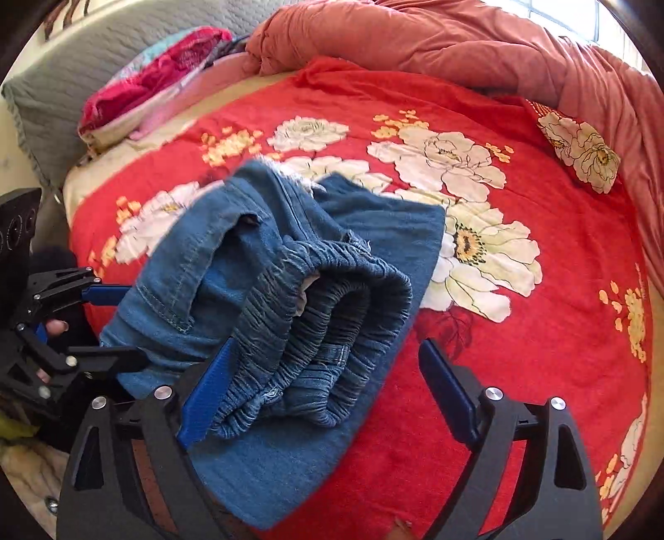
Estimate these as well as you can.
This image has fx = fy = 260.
closer to viewer pixel [434, 224] vs pixel [181, 117]: pixel [434, 224]
sensor-to-pixel [265, 452] distance: 9.8 centimeters
pixel [411, 316] to pixel [434, 224] dist: 7.5 centimeters
measured distance pixel [378, 88] to pixel [335, 475]: 56.1 centimeters
